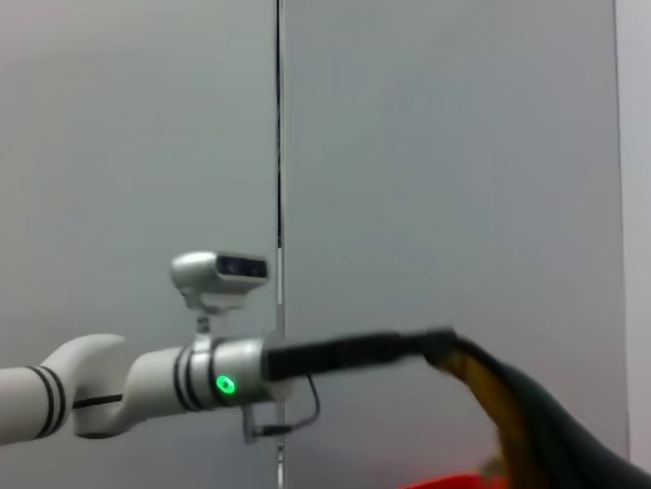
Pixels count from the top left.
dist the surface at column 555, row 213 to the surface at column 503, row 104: 14 centimeters
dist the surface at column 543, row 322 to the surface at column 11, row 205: 58 centimeters
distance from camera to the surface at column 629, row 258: 88 centimeters
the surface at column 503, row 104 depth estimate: 86 centimeters
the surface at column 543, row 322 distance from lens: 85 centimeters
